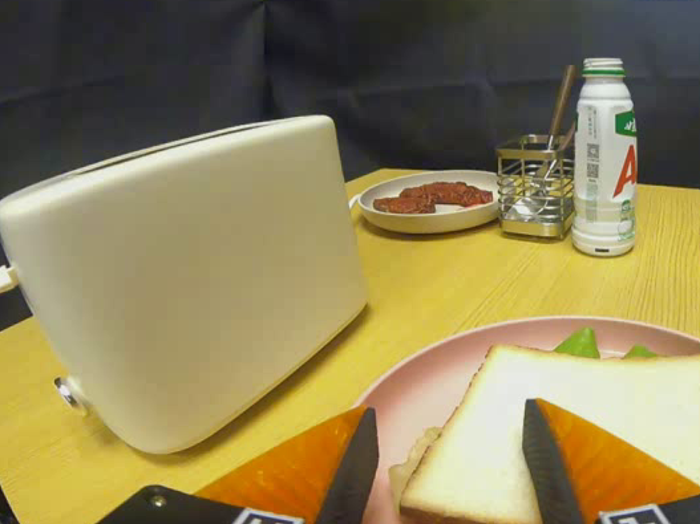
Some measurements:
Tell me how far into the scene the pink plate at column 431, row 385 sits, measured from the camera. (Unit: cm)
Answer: around 23.5 centimetres
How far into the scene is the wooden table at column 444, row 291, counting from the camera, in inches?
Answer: around 13.8 inches
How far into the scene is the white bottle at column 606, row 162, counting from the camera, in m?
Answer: around 0.308 metres
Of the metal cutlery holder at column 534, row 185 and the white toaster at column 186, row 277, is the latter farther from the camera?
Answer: no
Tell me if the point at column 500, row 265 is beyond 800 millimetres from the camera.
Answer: no
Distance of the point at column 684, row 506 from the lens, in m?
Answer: around 0.053 metres
